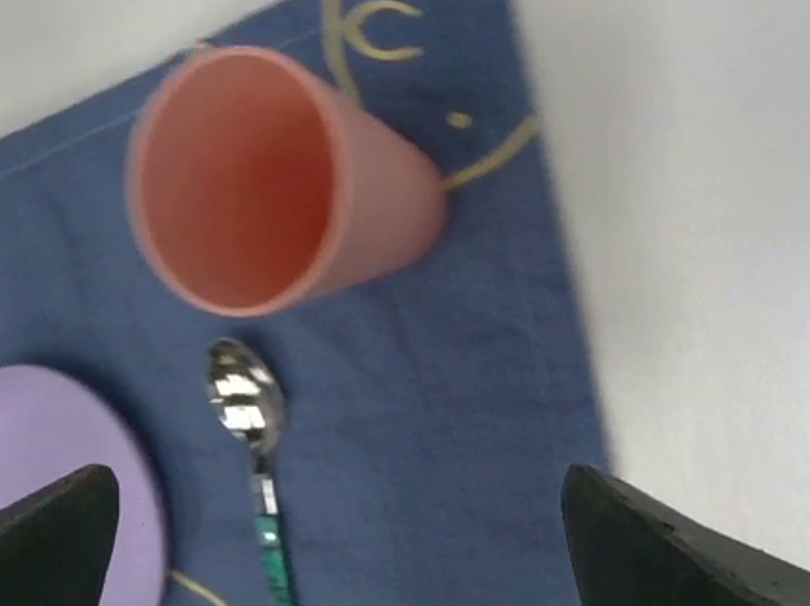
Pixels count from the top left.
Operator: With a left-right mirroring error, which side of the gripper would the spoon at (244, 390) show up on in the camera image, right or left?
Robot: right
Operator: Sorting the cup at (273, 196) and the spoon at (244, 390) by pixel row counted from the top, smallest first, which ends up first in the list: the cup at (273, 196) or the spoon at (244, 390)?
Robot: the cup
